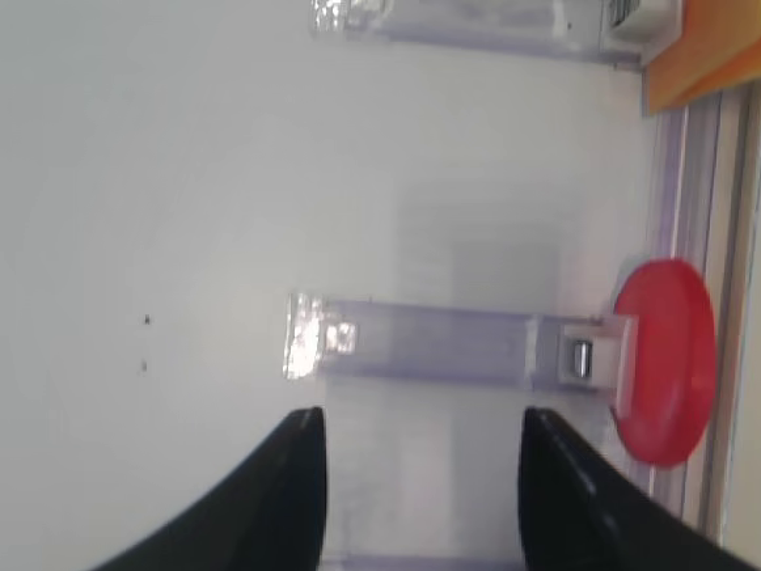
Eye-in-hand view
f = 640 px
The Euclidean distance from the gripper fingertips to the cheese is 19.4 cm.
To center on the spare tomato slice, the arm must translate right.
